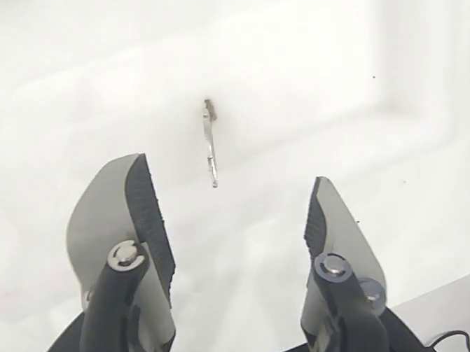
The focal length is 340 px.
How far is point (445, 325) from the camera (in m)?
1.97
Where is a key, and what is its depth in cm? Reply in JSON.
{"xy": [209, 140], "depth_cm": 18.9}
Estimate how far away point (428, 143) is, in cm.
24.5
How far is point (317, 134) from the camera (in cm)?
21.4
